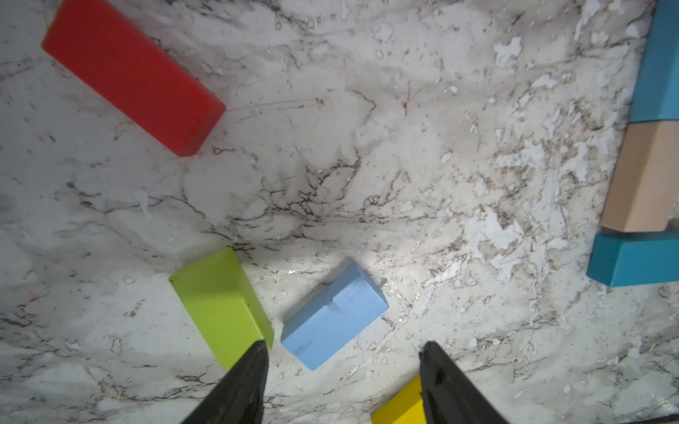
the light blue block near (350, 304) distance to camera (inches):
5
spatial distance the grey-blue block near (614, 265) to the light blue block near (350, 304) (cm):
17
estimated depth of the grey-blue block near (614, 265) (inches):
6
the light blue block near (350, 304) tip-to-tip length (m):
0.06
